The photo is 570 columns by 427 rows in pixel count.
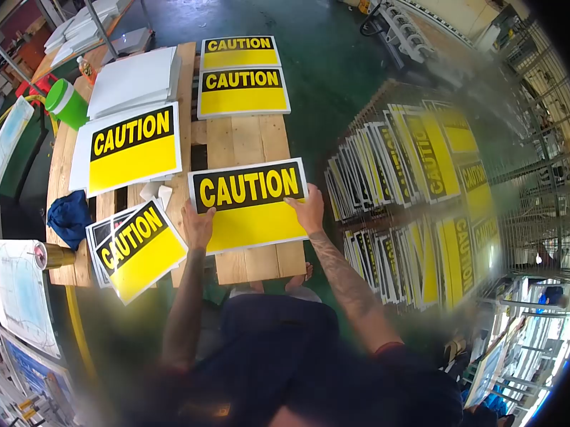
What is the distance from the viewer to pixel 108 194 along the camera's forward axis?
2.054 feet

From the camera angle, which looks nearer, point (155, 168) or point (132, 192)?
point (155, 168)

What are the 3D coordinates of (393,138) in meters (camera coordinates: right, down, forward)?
(0.432, -0.291, 0.750)

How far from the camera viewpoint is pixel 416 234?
0.727m

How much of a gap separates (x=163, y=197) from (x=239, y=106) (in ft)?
1.406

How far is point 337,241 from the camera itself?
4.845ft

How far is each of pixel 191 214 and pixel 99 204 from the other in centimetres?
46.8

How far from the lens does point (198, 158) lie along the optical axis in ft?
2.403

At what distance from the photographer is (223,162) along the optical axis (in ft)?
2.392

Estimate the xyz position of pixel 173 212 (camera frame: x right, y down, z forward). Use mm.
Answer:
(-377, -5, 673)

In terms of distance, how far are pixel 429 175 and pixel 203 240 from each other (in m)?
0.738

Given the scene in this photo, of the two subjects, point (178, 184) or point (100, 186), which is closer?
point (100, 186)

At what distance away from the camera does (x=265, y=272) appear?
2.324 ft

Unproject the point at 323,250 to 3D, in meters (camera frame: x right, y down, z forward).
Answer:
(0.096, 0.092, 0.534)

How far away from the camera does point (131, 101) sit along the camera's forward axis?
0.545 meters

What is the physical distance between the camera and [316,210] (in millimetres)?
593

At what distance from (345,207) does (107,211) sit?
4.023ft

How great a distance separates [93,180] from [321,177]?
1626 millimetres

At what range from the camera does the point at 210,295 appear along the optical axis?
4.433 ft

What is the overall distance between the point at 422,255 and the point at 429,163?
335mm
